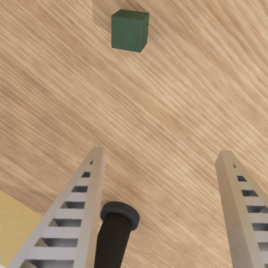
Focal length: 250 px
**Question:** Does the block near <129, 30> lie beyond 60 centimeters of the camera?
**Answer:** no

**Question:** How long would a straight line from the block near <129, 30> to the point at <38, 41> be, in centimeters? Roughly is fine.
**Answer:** 15

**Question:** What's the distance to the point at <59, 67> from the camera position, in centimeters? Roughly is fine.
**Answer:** 37

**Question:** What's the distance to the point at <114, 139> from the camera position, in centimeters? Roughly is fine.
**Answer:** 43

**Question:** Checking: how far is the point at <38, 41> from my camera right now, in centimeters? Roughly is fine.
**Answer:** 36

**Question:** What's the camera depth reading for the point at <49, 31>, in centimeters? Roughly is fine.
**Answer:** 34

